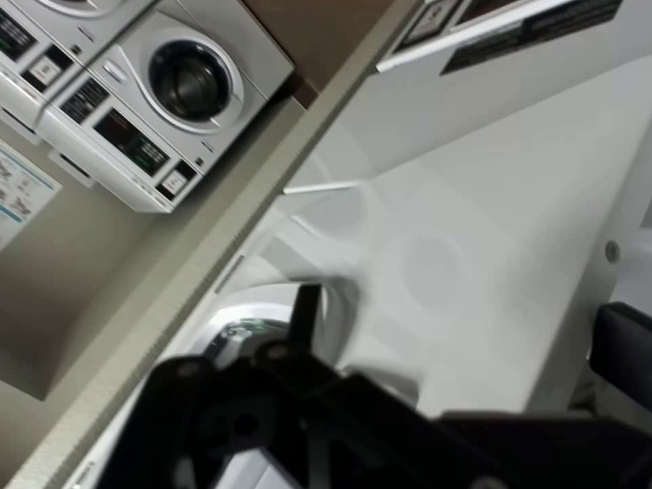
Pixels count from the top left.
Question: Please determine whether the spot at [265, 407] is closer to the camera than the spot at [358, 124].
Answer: Yes.

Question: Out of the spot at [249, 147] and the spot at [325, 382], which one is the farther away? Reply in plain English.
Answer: The spot at [249, 147] is farther.

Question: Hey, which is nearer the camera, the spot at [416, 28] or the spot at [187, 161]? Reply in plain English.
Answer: The spot at [416, 28], it seems.

